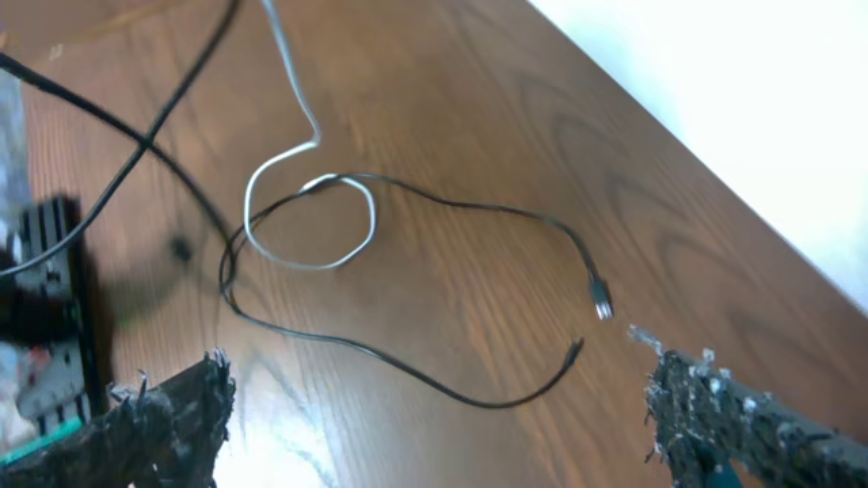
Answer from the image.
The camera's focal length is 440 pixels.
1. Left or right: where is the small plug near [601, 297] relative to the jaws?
Pretty sure it's right.
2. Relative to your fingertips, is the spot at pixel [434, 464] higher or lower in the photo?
The spot at pixel [434, 464] is lower in the photo.
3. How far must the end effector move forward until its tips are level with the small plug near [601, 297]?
Something like 33.0cm.
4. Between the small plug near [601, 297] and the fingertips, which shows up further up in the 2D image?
In the 2D image, the small plug near [601, 297] appears further up.
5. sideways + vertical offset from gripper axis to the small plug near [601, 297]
It's 18.0cm to the right and 17.6cm down.
